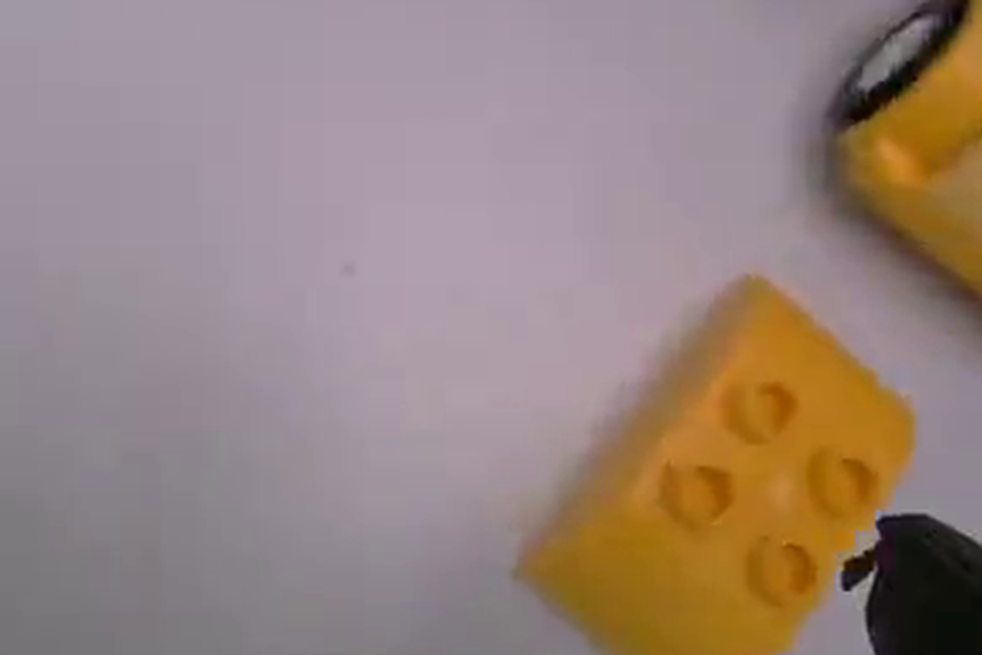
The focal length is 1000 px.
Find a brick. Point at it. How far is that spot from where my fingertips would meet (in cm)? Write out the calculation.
Where the fingertips would meet: at (391, 574), depth ≈ 9.5 cm
Brick: at (728, 493), depth ≈ 14.4 cm
Forward = object depth − fingertip depth = 14.4 − 9.5 = 4.9 cm
Right of the fingertips ≈ 4.9 cm
Down from the fingertips ≈ 0.6 cm
Straight-line distance = √(forward² + right² + down²) = √(4.9² + 4.9² + 0.6²) = 7.0 cm
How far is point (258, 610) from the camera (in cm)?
14.9
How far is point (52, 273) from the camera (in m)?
0.154
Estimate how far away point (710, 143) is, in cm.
17.7
